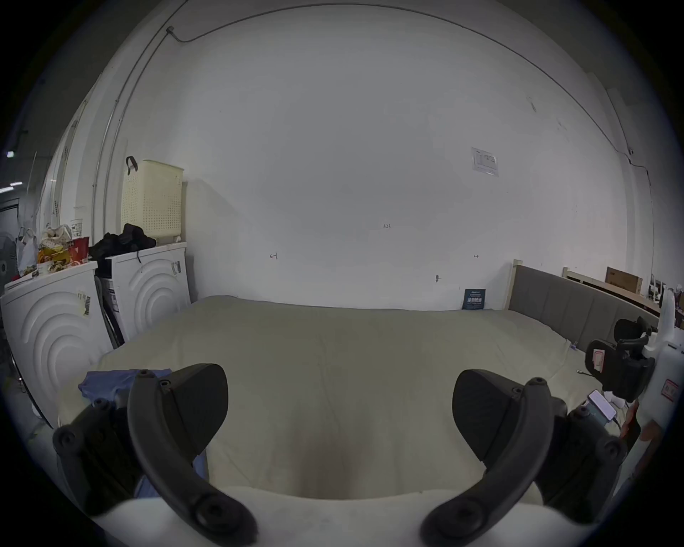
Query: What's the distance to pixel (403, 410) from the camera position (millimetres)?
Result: About 408 millimetres
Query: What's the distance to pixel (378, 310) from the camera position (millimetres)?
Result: About 1091 millimetres
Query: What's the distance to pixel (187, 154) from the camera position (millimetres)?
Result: About 1000 millimetres
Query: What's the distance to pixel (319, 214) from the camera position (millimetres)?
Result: About 1079 millimetres
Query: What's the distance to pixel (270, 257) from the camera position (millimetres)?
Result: About 1137 millimetres
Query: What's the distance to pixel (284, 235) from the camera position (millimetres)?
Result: About 1109 millimetres
